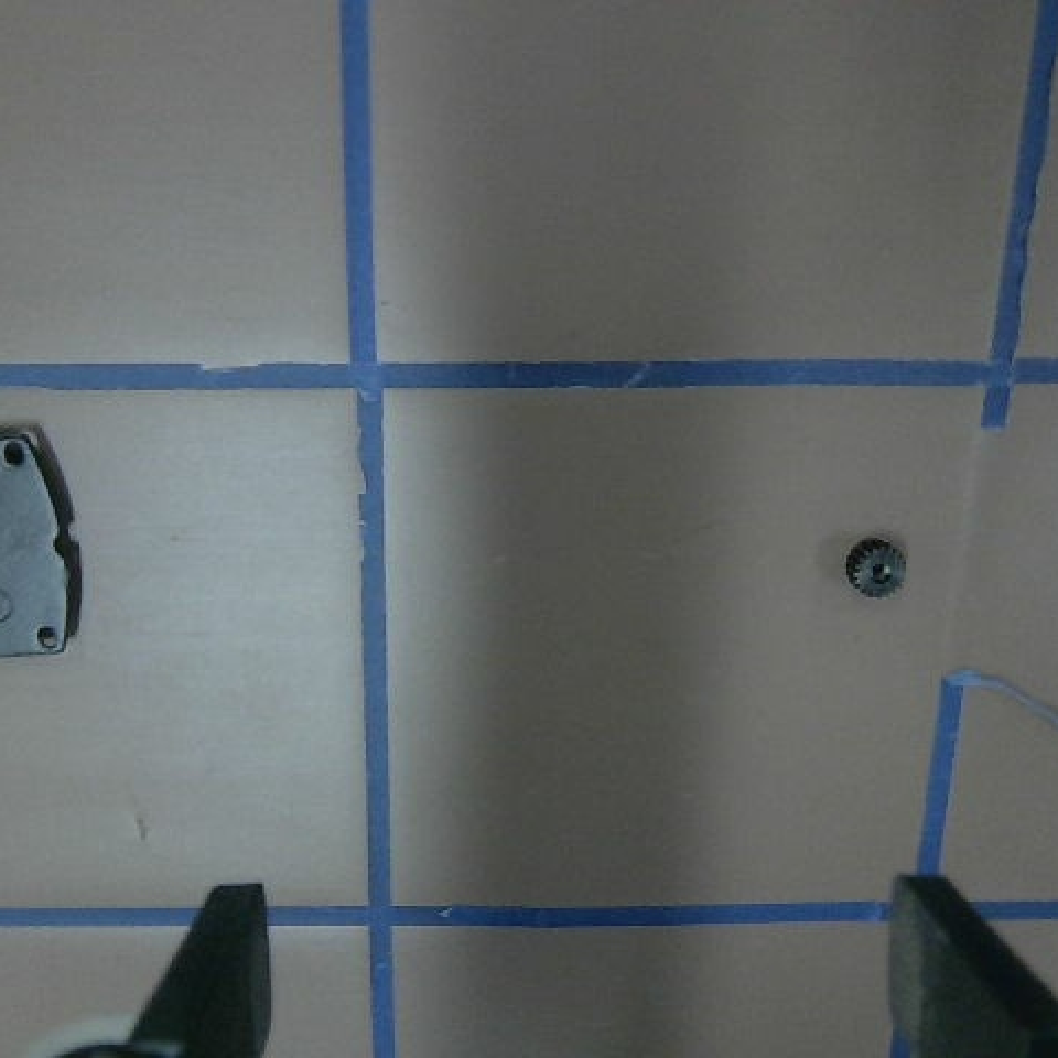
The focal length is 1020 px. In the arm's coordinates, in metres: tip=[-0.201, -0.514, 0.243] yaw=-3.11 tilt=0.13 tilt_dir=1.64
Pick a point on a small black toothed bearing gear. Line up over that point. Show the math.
Small black toothed bearing gear: pixel (876, 567)
Where the gripper would land: (523, 526)
Offset right in the image: about 0.140 m
Offset up in the image: about -0.019 m
Image right, in the arm's axes = (cos(yaw), sin(yaw)) = (cos(-3.11), sin(-3.11)) = (-1.000, -0.032)
Image up, in the arm's axes = (-sin(yaw), cos(yaw)) = (0.032, -1.000)
Move = offset right * image right + offset up * image up = 0.140 * (-1.000, -0.032) + (-0.019) * (0.032, -1.000) = (-0.141, 0.015) m
Target = tip + move = (-0.201, -0.514) + (-0.141, 0.015) = (-0.342, -0.499) m
Length of the move = sqrt((-0.141)^2 + 0.015^2) = 0.142 m
Lined up before moving (within 0.02 m)? 0.142 >= 0.02, so no
